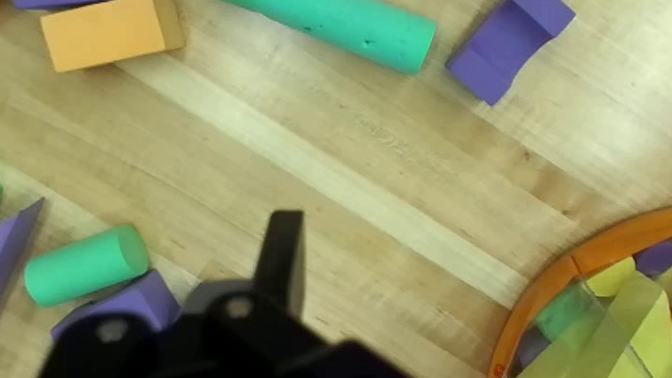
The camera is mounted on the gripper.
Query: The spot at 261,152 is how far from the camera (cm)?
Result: 49
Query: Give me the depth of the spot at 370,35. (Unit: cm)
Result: 44
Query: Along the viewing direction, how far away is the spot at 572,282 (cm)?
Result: 46
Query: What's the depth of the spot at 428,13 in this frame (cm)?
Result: 46
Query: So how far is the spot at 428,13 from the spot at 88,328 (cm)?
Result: 40
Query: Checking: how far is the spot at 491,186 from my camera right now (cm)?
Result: 48
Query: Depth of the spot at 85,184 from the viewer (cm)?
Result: 51
